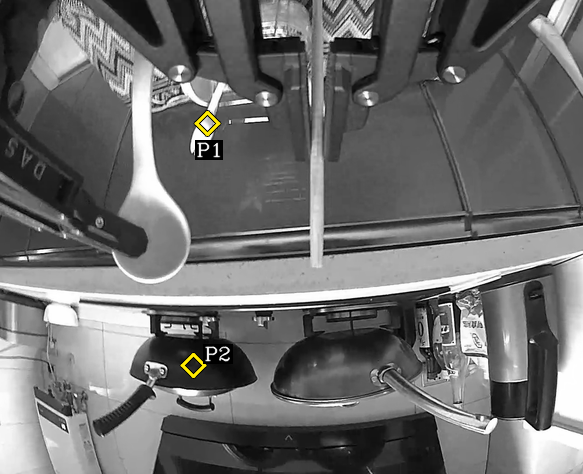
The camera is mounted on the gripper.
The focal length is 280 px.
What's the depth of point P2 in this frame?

512 millimeters

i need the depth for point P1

285 millimeters

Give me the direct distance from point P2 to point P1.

464 millimeters

